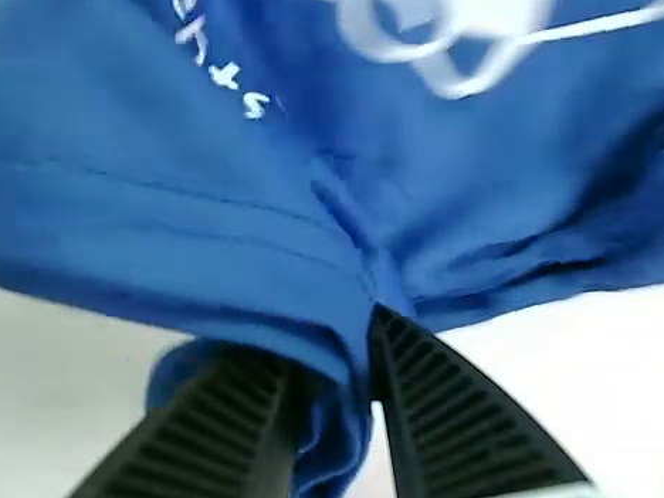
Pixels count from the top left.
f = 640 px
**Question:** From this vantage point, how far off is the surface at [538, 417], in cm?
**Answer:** 23.8 cm

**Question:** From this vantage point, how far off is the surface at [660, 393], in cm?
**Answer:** 23.0 cm

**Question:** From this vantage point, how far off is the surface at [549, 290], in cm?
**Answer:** 19.8 cm

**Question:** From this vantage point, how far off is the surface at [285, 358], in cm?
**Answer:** 11.1 cm

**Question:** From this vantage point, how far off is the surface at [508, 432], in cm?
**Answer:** 8.8 cm

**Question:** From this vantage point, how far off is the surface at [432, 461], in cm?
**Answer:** 8.5 cm

